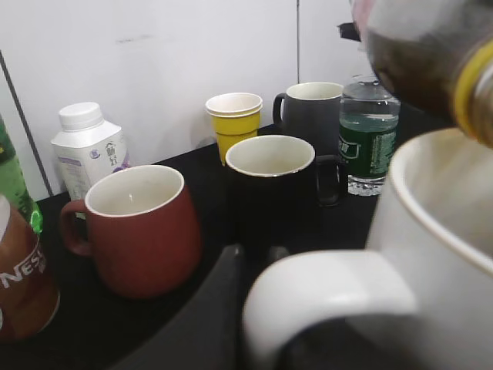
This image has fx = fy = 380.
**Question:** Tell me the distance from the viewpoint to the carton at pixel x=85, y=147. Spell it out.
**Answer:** Three hundred sixty-one millimetres

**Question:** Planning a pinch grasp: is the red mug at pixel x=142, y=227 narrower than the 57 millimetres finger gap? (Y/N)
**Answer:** N

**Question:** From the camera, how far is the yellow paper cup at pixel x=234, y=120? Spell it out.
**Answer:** Four hundred sixty-one millimetres

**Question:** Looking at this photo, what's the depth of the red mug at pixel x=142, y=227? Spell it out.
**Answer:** Two hundred seventy-two millimetres

